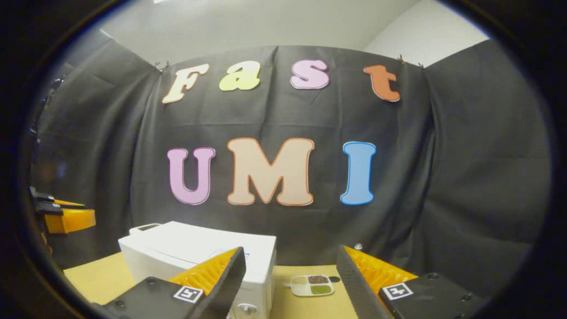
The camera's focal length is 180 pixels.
Calculate the distance from the microwave oven @ [185, 248] to the point at [302, 117].
(A) 0.726 m
(B) 1.437 m
(C) 1.021 m
Answer: A
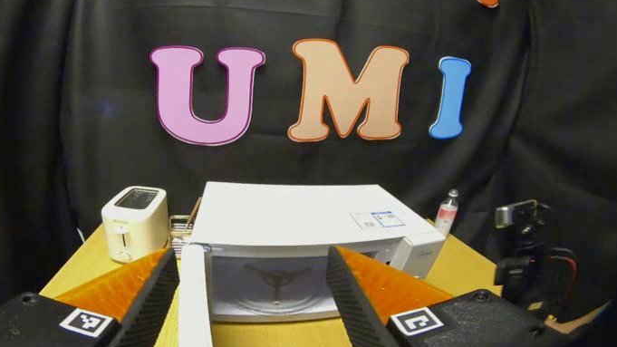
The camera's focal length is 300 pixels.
Calculate the distance from the toaster @ [135, 224] to the point at [342, 33].
(A) 1.283 m
(B) 0.728 m
Answer: B
